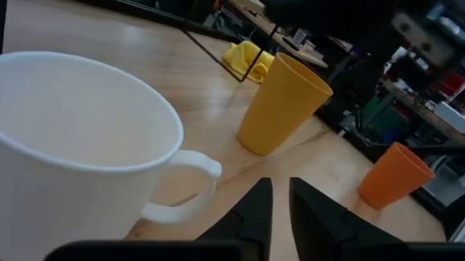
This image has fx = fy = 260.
**Question:** Horizontally speaking, is the mug at pixel x=90, y=126 between the yellow-orange cup at pixel x=293, y=92 and the left edge of the image?
**Answer:** Yes

**Question:** Which direction should the mug at pixel x=90, y=126 be pushed, away from the camera or toward the camera, so it ends up the same distance from the lens as the yellow-orange cup at pixel x=293, y=92?
**Answer:** Away from the camera

**Question:** Would it be correct to say the yellow-orange cup at pixel x=293, y=92 sits farther from the lens than the mug at pixel x=90, y=126?
**Answer:** Yes

**Question:** To reach the mug at pixel x=90, y=126 starting at the yellow-orange cup at pixel x=293, y=92, which would be the wrong way to move in the image, left or right?
**Answer:** Right

